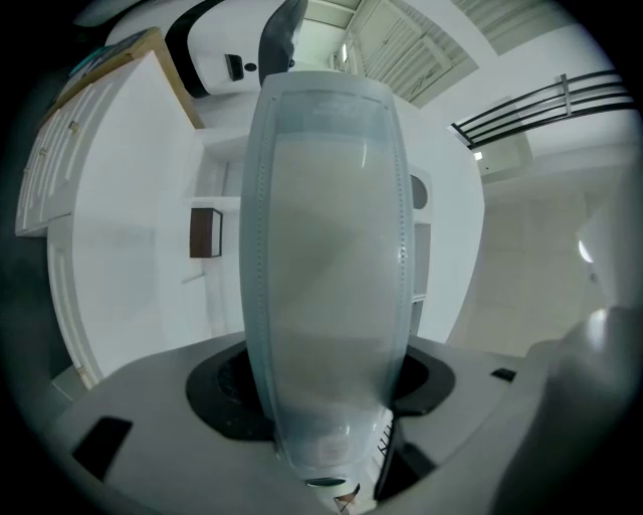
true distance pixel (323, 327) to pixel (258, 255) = 4 cm.
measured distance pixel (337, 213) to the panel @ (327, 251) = 2 cm.
